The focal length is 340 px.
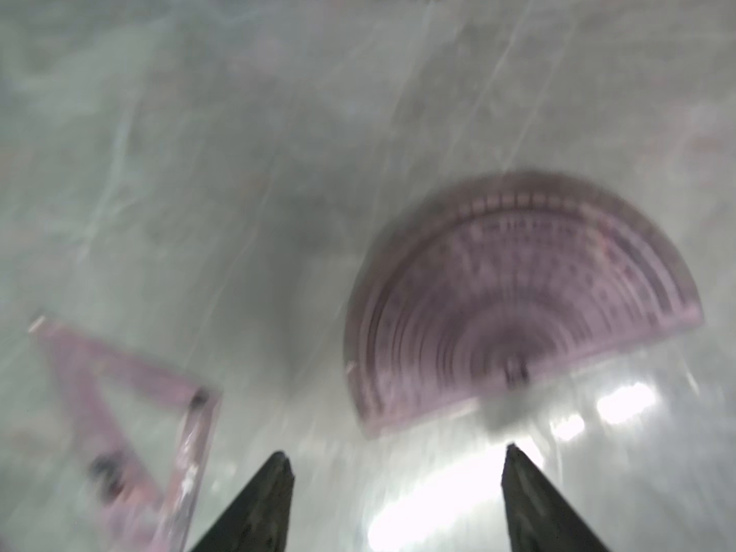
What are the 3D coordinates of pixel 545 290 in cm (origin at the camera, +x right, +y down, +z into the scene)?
(5.2, 0.4, 9.8)

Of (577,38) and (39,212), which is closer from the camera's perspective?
(577,38)

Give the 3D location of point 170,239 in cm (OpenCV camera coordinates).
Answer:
(-6.4, -1.1, 11.7)

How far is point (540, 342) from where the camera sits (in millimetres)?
101

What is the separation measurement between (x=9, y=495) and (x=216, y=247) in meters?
0.141

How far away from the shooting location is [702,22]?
7.9 centimetres

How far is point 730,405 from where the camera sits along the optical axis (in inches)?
3.72

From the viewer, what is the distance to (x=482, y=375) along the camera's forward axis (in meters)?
0.106

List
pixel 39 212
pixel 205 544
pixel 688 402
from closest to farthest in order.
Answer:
pixel 205 544 < pixel 688 402 < pixel 39 212

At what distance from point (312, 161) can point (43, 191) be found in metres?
0.094

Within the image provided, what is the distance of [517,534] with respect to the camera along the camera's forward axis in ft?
0.281

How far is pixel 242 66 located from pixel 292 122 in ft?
0.067

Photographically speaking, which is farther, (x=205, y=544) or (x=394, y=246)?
(x=394, y=246)

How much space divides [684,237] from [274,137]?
11.9 cm

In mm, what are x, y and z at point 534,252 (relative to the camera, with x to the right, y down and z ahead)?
(48, -6, 97)

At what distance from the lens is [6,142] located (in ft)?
0.396

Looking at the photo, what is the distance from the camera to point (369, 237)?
104 millimetres

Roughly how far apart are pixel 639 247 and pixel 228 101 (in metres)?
0.125

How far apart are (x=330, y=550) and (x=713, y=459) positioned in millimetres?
130

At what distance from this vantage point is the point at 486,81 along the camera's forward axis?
0.091 m

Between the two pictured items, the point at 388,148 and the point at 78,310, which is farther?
the point at 78,310

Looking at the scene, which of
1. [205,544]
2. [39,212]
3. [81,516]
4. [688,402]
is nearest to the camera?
[205,544]

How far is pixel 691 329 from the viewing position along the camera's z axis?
0.304 ft
